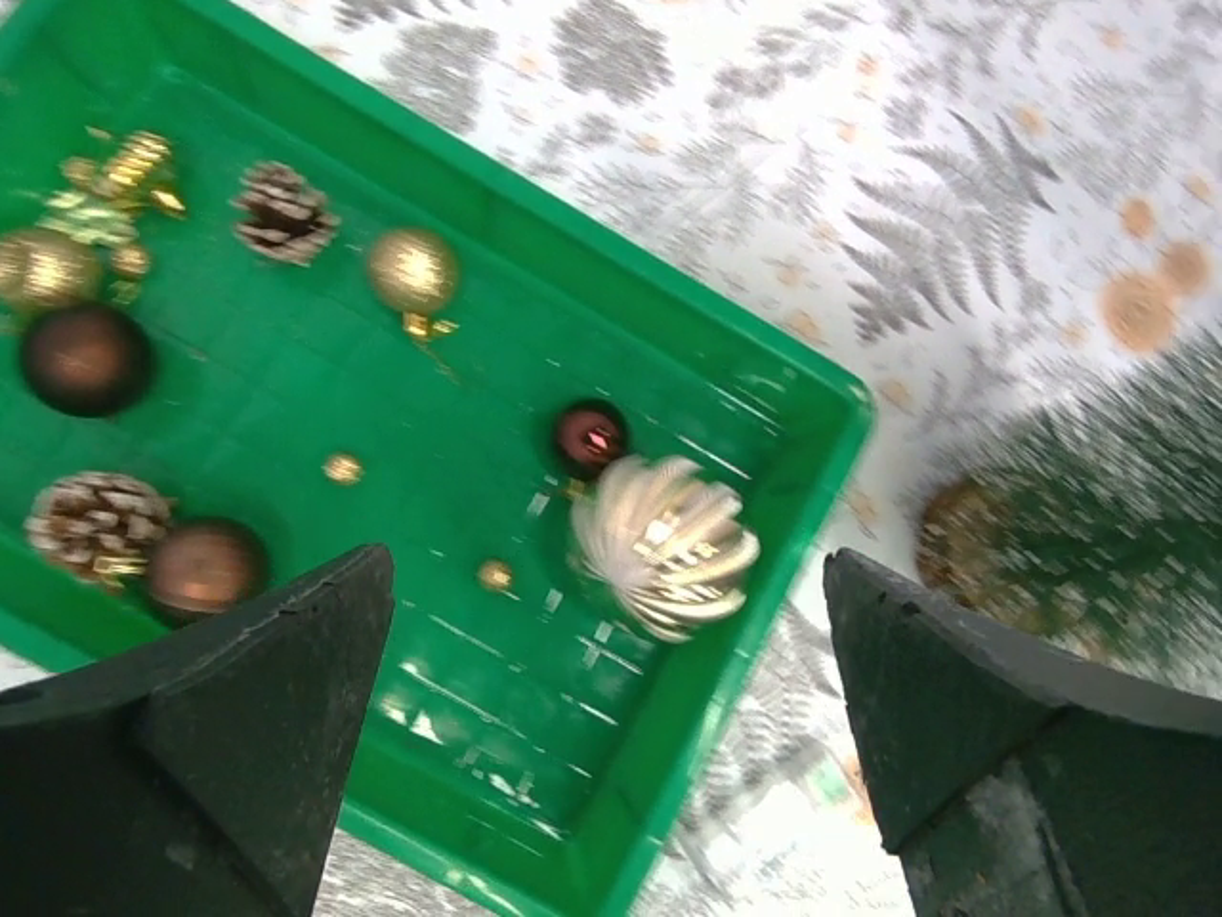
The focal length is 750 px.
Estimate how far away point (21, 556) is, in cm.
29.5
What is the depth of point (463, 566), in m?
0.34
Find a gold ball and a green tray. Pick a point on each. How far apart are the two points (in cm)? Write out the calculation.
Gold ball: pixel (413, 262), depth ≈ 31.4 cm
Green tray: pixel (537, 744), depth ≈ 33.0 cm
Gap in the image plane ≈ 21.6 cm
Depth gap = 33.0 - 31.4 = 1.6 cm
Distance = sqrt(gap in the image plane^2 + depth gap^2) = sqrt(21.6^2 + 1.6^2) = 21.7 cm
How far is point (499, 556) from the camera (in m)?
0.34
